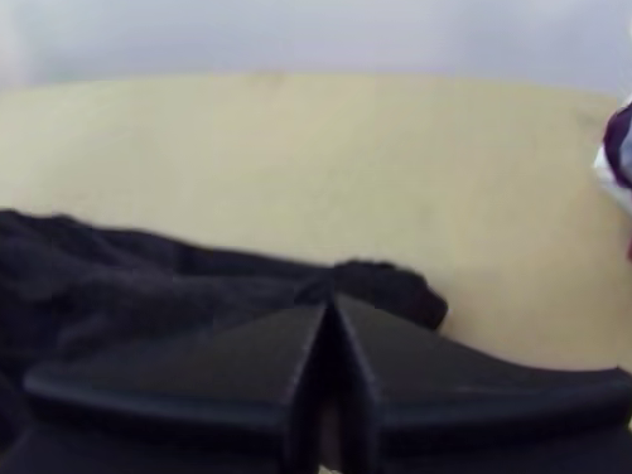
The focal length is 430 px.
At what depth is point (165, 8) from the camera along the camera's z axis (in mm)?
462

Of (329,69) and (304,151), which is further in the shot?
(329,69)

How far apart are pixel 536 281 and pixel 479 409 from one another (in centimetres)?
23.6

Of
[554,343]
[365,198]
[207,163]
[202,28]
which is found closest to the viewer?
[554,343]

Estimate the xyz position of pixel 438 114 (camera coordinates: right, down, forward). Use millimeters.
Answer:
(101, -100, 336)

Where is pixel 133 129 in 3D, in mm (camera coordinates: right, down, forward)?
(-195, -110, 421)

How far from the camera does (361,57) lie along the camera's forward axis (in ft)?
1.489

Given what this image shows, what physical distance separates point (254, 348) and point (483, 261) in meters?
0.224

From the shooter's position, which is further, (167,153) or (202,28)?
(202,28)

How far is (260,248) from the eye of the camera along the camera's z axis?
301mm

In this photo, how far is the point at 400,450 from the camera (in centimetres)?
3.9

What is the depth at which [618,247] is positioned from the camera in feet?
0.771

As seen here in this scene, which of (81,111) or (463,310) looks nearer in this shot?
(463,310)

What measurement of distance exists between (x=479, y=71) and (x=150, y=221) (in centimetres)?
36.5

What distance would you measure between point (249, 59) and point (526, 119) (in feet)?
1.121

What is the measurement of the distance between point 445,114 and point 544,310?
182 millimetres

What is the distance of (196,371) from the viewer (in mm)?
52

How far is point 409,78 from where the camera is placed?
14.54 inches

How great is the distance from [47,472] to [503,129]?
34.6 cm

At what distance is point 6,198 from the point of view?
0.418 metres

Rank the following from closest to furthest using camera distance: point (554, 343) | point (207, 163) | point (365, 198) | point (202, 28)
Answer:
1. point (554, 343)
2. point (365, 198)
3. point (207, 163)
4. point (202, 28)

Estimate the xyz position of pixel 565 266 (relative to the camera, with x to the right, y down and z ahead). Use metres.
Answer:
(0.156, 0.022, 0.240)

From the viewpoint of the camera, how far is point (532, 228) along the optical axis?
0.260 m
